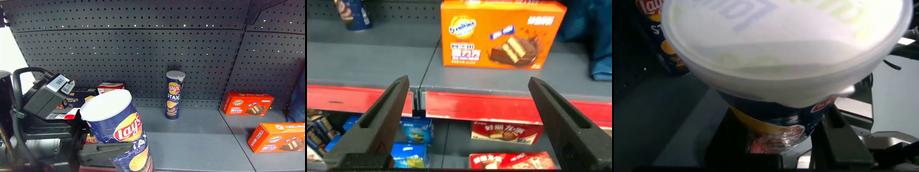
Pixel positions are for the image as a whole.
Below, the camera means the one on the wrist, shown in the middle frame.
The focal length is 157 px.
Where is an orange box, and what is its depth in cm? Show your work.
Location: (502, 33)
Edges: (442, 34), (555, 34)
Size in pixels = 555 - 442 = 113 px
Real size ≈ 18.3 cm
Distance = focal length · real size / size in pixels = 157 · 18.3 / 113 = 25.4 cm
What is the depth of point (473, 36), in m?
0.252
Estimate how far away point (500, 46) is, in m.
0.265
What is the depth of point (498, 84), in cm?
25.2
